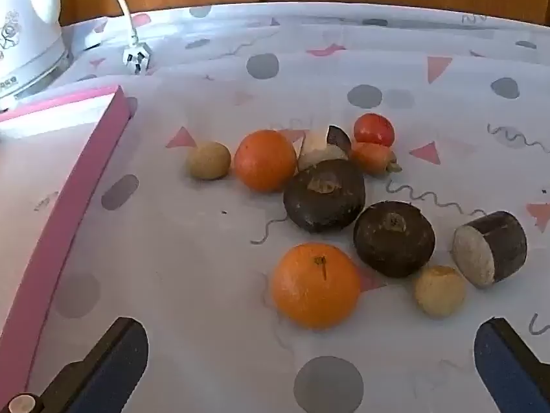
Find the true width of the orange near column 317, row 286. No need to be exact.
4 cm.

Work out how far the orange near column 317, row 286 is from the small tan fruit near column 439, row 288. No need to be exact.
6 cm.

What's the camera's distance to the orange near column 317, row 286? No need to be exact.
17 cm.

